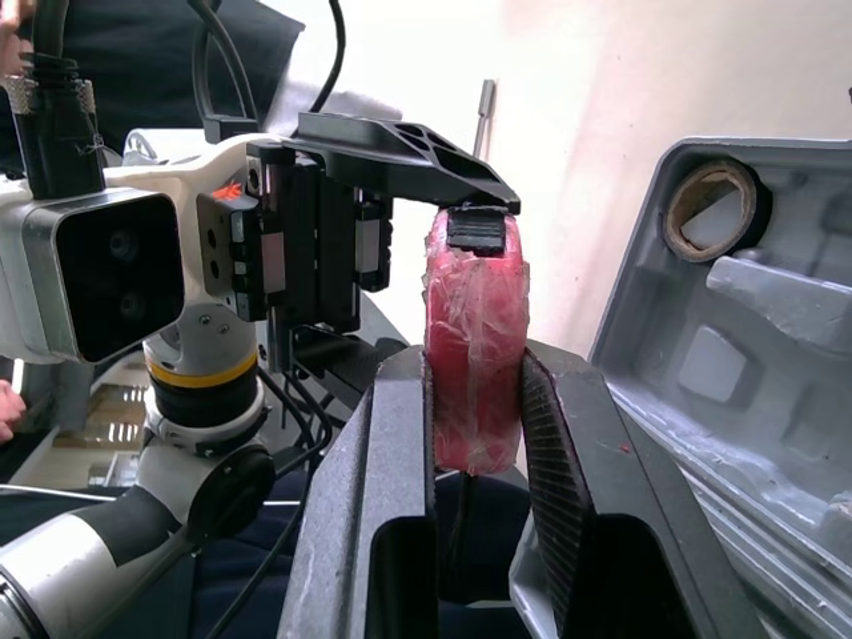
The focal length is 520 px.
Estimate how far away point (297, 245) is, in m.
0.167
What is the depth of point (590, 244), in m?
0.298
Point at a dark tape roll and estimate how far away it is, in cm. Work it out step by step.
Pixel: (716, 176)
Opposite edges: (663, 227), (769, 191)
Span in the image = sqrt((769 - 663)^2 + (227 - 191)^2) = 112 px
Actual span: about 4.2 cm
Distance from the camera = focal length * actual span / span in the image = 520 * 4.2 / 112 = 19.5 cm
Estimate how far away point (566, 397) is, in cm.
7.6
